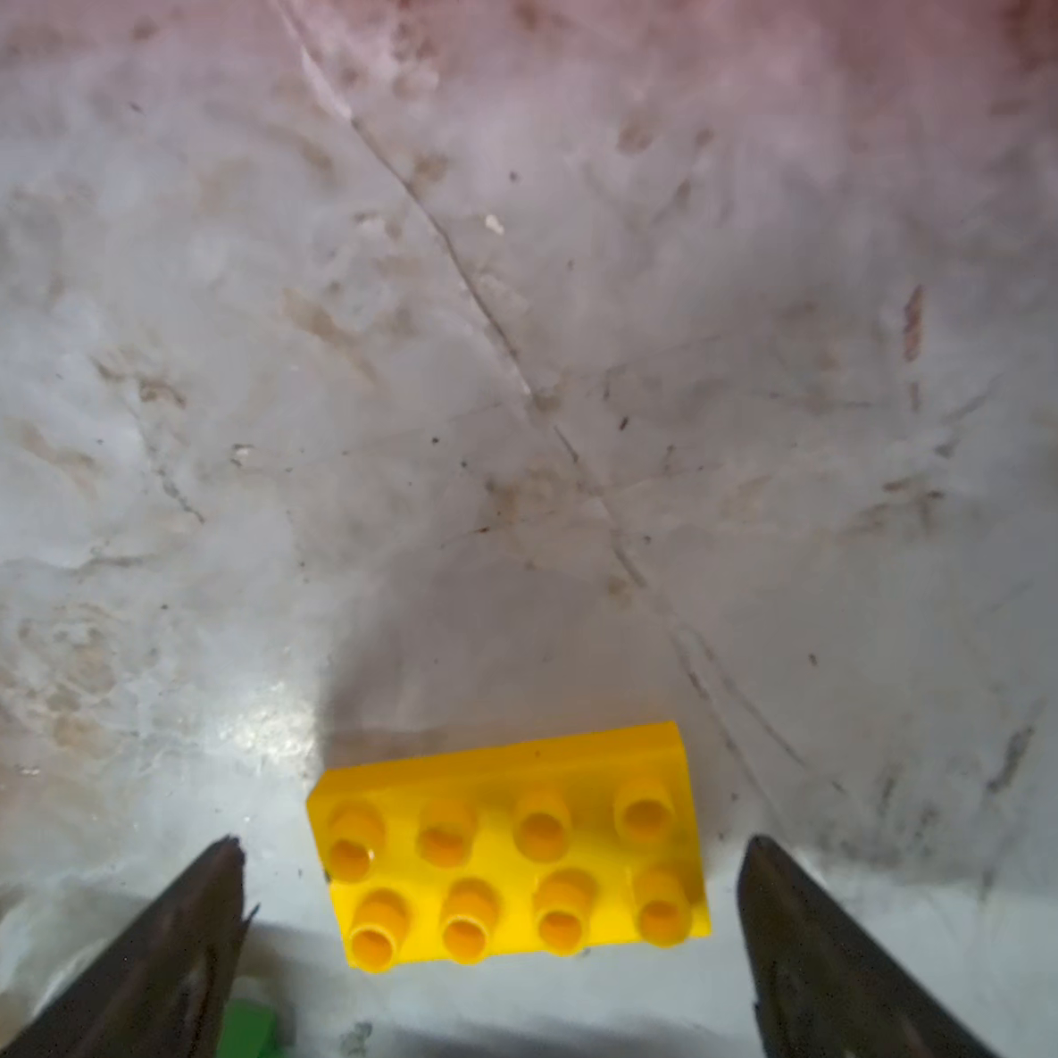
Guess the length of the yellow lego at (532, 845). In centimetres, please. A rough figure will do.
Taking its longest dimension, the yellow lego at (532, 845) measures about 6cm.

